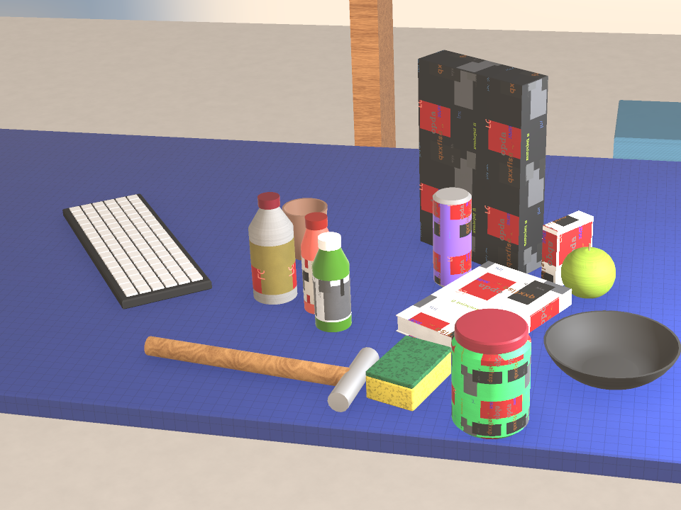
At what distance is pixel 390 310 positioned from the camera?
1727 millimetres

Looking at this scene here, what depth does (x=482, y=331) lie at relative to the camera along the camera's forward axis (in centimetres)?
141.3

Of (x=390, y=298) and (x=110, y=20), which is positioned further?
(x=110, y=20)

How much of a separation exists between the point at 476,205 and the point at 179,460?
142.4 centimetres

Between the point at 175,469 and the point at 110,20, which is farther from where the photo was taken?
the point at 110,20

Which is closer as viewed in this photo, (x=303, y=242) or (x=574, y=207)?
(x=303, y=242)

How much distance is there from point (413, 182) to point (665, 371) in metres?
0.728

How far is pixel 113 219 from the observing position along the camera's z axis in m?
1.996

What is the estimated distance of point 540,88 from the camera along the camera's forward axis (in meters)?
1.698

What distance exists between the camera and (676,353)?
1525 mm

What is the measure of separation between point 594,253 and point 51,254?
80.7cm

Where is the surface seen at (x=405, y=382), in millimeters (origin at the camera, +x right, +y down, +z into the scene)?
(76, 149, 1491)

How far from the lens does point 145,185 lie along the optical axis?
215.7cm

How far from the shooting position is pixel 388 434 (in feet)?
4.809

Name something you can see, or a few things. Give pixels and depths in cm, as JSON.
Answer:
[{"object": "hammer", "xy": [273, 366], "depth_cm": 157.0}, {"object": "can", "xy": [451, 234], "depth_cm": 173.6}]

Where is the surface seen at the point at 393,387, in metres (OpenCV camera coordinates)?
(0.062, 0.156, 1.501)

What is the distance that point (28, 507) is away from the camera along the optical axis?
284.9cm

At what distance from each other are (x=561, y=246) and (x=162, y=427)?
59.5 centimetres
